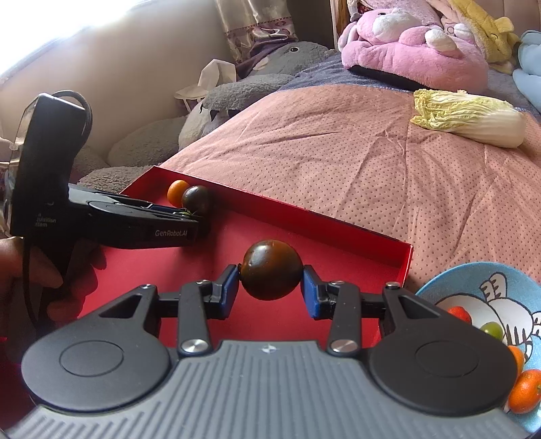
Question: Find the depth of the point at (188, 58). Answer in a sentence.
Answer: The point at (188, 58) has a depth from the camera of 114.1 cm.

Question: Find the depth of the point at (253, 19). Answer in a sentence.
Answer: The point at (253, 19) has a depth from the camera of 114.1 cm.

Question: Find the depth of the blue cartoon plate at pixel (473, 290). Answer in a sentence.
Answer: The blue cartoon plate at pixel (473, 290) has a depth from the camera of 15.7 cm.

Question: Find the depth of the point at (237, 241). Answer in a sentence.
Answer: The point at (237, 241) has a depth from the camera of 24.9 cm.

